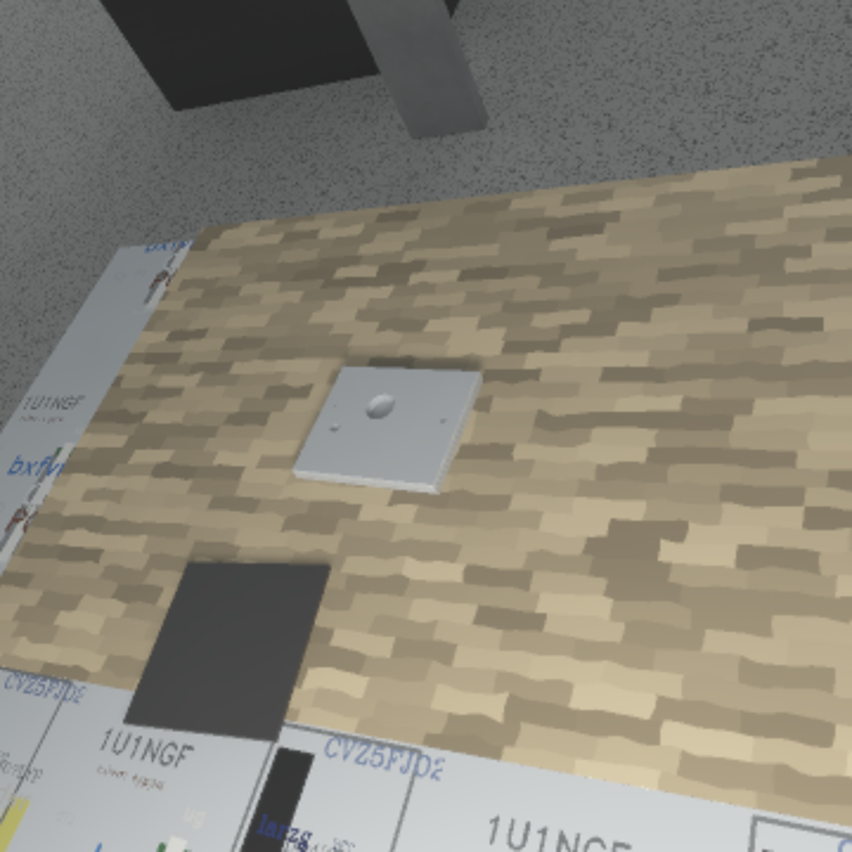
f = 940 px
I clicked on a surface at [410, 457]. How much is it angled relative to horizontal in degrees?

0

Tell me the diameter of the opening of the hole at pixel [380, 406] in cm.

2.1

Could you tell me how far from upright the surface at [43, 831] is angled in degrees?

90

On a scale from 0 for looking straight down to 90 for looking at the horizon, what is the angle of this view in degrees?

44

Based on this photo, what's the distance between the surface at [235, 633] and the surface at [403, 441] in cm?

15.9

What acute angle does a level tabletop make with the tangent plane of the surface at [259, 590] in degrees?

0

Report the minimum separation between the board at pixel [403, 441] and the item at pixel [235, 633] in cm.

6.0

